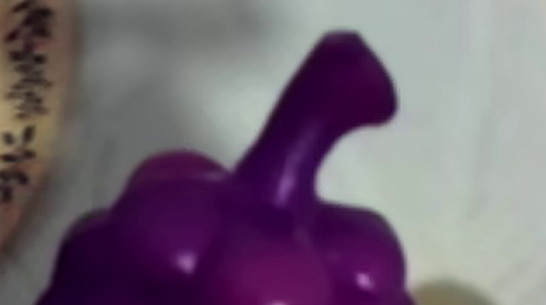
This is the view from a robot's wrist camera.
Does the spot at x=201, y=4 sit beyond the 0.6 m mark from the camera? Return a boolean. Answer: False
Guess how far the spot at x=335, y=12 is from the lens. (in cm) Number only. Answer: 36.8
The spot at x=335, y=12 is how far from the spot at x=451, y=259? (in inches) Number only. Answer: 6.2
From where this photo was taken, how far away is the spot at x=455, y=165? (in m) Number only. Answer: 0.389
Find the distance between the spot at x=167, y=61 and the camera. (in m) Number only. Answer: 0.338
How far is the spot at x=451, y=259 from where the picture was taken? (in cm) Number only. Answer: 38.6
